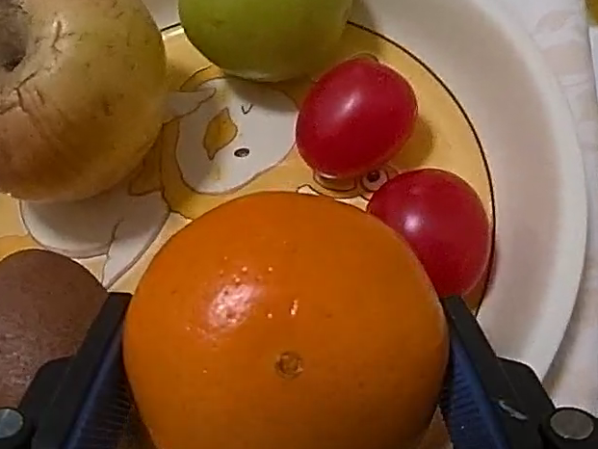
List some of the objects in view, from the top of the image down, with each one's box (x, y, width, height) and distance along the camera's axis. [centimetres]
red cherry tomato: [296, 56, 121, 122]; 15.4 cm
red cherry tomato: [367, 169, 125, 128]; 12.9 cm

